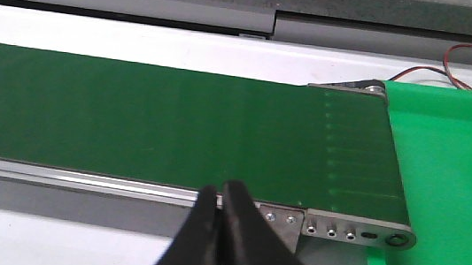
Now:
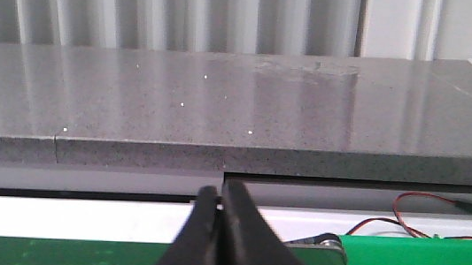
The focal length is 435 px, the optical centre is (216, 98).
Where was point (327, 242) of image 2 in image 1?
[372, 88]
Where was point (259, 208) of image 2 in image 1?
[307, 46]
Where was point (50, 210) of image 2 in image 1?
[108, 32]
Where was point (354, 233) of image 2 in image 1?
[398, 79]
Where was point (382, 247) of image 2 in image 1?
[424, 95]
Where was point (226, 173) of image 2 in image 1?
[278, 11]
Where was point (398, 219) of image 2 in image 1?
[445, 69]
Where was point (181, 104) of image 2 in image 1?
out of view
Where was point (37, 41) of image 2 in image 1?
out of view
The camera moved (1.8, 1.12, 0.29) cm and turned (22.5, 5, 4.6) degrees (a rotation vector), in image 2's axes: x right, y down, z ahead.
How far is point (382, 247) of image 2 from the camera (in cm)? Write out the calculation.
Same point in image 1: (424, 95)
Lens distortion: small
With the camera's turn undone = (424, 95) rotated by (-22.5, -5, -4.6) degrees = (397, 255)
Parallax in x = 397 − 382 = 15 px
Pixels from centre = 397 − 216 = 181 px
Depth = (focal length × move right − pixels from centre × move ahead) ÷ parallax = (435 × 1.8 − 181 × 0.29) ÷ 15 = (783 − 52.49) ÷ 15 = 730.51 ÷ 15 = 48.7 cm
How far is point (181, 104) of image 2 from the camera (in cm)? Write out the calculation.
Same point in image 1: out of view, so can't triangulate
Depth by eye ≈ 74.2 cm
